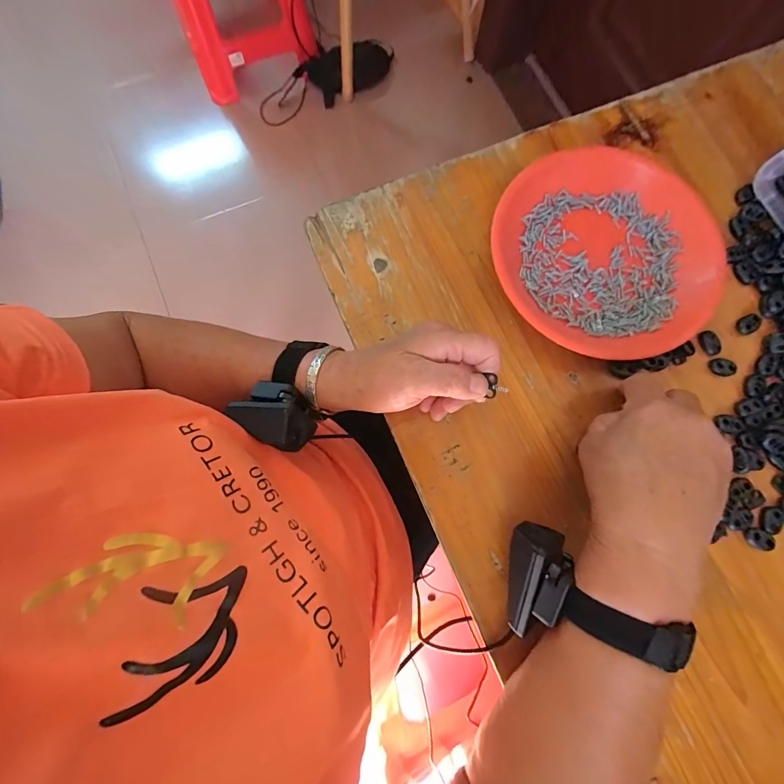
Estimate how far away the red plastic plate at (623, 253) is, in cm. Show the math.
Edges: (492, 255), (726, 255)
Actual size ≈ 20.7 cm
Size in the image = 726 - 492 = 234 px
Focal length ≈ 370 px
Depth = focal length * actual size / size in the image = 370 * 20.7 / 234 = 32.7 cm
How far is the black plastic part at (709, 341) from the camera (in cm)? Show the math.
Edges: (702, 331), (716, 355)
Actual size ≈ 2.5 cm
Size in the image = sqrt((716 - 702)^2 + (355 - 331)^2) = 28 px
Depth = focal length * actual size / size in the image = 370 * 2.5 / 28 = 33.0 cm
